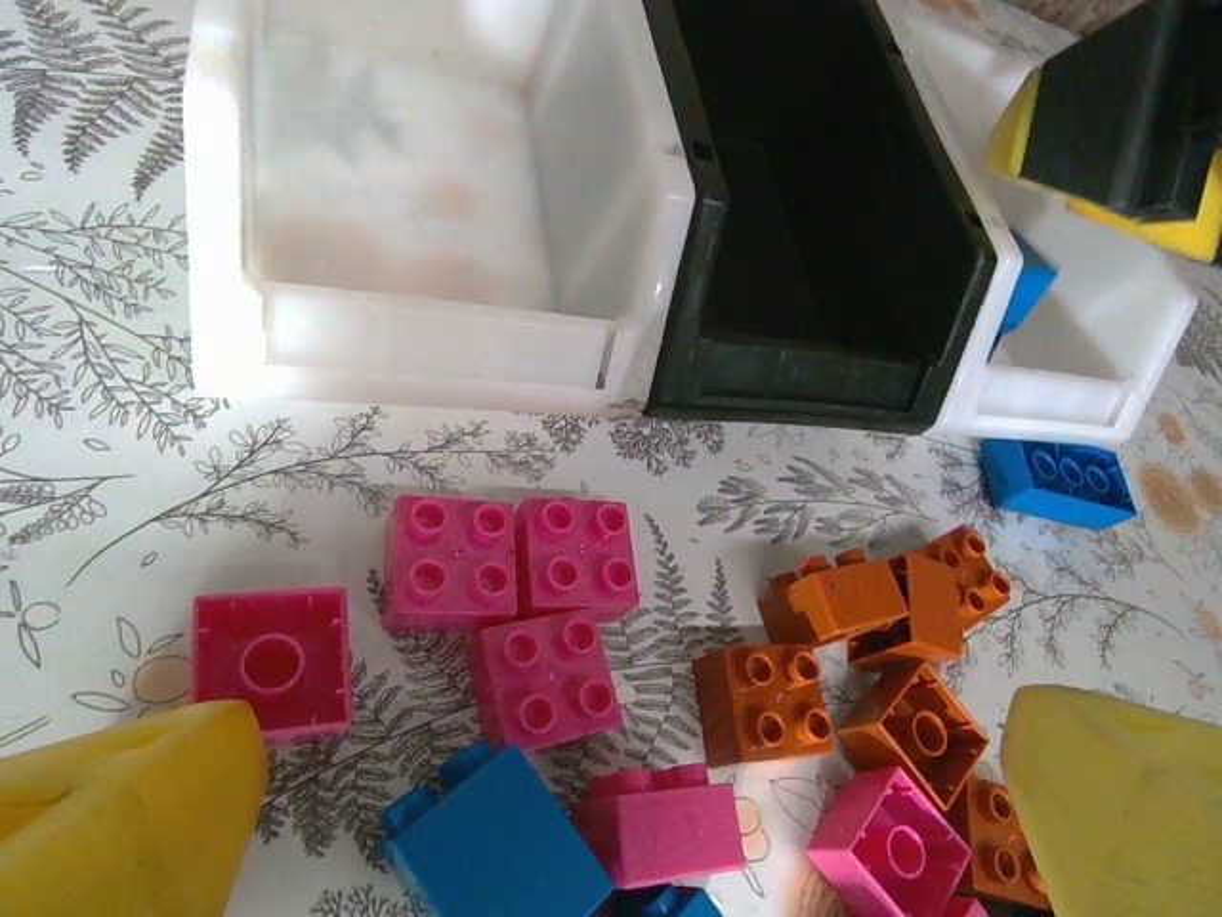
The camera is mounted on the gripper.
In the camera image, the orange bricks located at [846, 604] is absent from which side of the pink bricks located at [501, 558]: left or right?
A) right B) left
B
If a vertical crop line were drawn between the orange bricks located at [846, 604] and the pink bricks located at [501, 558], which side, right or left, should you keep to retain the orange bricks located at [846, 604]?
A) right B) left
A
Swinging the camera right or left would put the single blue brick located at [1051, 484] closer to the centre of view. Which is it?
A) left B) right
B
